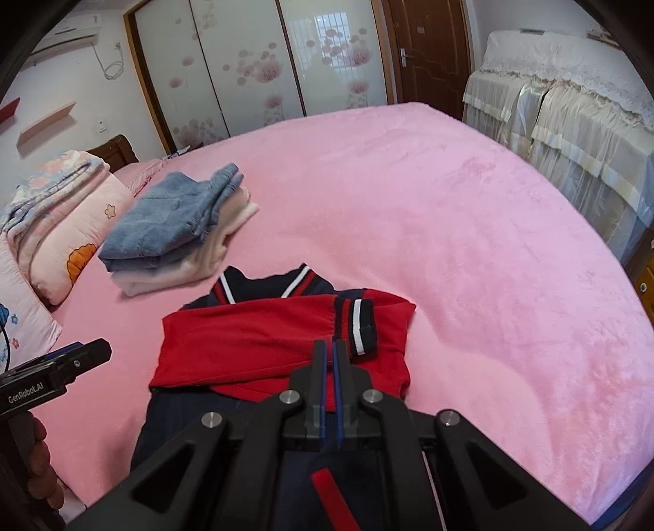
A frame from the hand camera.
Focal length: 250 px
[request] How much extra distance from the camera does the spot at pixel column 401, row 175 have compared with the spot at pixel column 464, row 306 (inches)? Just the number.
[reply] 9.2
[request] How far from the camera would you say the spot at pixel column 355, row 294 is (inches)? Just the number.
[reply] 11.6
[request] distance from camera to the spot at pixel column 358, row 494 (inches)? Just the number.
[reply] 5.8
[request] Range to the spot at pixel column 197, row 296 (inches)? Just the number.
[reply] 14.2
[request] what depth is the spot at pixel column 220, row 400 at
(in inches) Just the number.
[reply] 9.2
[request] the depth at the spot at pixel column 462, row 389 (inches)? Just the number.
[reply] 7.9
